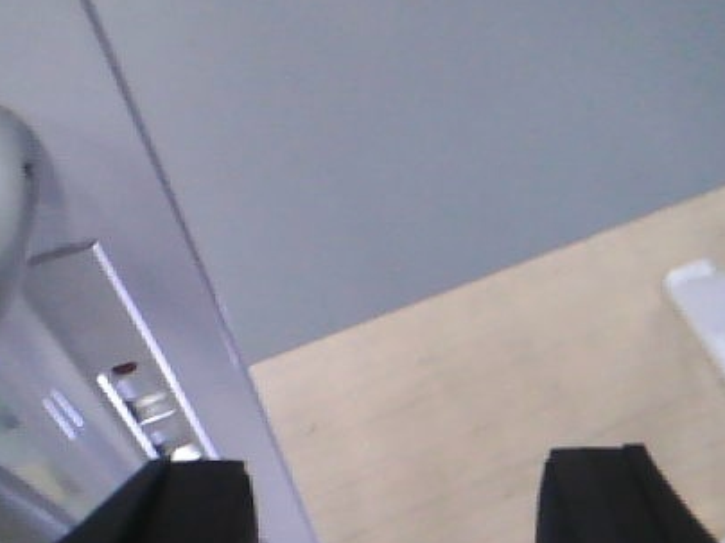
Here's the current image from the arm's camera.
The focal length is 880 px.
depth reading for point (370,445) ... 4.1 ft
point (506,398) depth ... 4.2 ft
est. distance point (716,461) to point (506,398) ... 1.0 ft
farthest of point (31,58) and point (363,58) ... Point (363,58)
